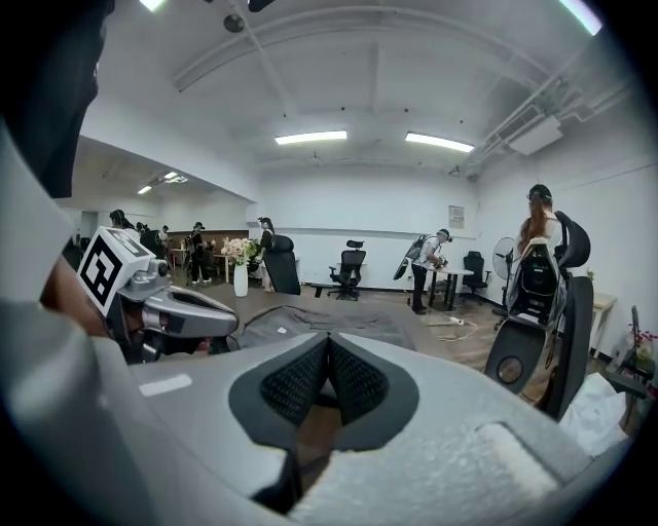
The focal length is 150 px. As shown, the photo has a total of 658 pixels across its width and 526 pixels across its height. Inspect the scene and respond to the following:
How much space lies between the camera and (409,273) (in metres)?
3.310

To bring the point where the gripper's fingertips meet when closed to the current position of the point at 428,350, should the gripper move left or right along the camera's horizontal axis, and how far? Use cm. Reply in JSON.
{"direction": "right", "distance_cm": 29.4}

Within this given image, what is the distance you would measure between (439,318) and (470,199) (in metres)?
3.001

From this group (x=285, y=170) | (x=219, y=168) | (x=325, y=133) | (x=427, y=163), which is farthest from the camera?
(x=285, y=170)

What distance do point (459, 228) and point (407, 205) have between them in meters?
1.372

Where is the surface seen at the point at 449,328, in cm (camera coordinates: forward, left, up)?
(175.5, -169.5, -100.9)

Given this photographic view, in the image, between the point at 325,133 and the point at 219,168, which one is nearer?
the point at 325,133

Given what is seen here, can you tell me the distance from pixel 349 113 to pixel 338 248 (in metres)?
2.670

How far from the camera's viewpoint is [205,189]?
12.273ft

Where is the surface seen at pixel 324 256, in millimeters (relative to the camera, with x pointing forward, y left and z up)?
(3627, 112, 8)

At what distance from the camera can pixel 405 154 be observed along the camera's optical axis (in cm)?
283.1

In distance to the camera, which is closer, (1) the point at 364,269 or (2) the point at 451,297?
(2) the point at 451,297

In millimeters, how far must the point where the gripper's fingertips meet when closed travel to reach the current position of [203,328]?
120

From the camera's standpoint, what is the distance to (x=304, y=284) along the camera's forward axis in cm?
372.5

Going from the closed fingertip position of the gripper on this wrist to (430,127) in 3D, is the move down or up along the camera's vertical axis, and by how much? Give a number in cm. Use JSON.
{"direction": "up", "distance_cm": 234.7}

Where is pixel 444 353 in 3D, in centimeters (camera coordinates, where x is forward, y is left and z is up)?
(34.2, -33.1, -27.9)

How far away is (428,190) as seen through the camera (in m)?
3.061

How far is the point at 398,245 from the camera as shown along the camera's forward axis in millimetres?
3307

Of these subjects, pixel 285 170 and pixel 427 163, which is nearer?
pixel 427 163

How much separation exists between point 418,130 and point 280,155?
2985 mm

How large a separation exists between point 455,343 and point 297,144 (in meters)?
4.304

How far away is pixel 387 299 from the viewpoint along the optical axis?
295.8cm

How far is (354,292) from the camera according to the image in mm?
3127

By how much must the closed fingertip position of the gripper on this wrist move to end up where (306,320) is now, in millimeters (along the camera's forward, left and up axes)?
(385, 67, -157)

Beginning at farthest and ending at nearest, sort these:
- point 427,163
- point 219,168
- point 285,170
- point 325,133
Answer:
1. point 285,170
2. point 427,163
3. point 219,168
4. point 325,133

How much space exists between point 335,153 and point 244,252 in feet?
10.894

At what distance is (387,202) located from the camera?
127.94 inches
